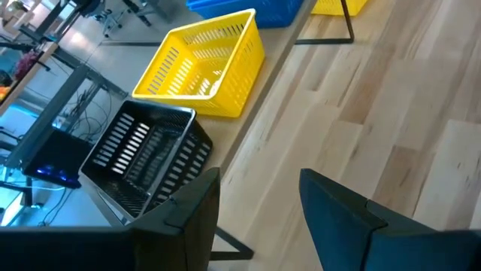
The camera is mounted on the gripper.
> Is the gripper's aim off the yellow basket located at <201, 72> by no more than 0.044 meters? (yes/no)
no
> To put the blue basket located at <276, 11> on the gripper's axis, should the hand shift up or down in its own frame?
up
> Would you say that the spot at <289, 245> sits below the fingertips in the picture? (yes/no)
yes
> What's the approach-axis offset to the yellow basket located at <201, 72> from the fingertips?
about 0.296 meters
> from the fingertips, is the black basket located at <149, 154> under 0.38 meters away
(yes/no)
yes
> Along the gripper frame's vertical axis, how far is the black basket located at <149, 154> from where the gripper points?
down by 0.085 meters
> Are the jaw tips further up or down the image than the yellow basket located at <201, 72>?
down
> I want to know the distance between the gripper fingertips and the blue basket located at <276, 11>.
about 0.248 meters
